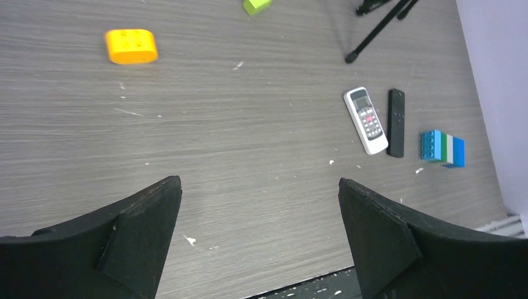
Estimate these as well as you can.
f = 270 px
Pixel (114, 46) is 0.03 m above the tabletop.
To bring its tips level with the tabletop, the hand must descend 0.27 m.
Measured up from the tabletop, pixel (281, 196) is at 0.00 m.
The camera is 0.42 m above the tabletop.
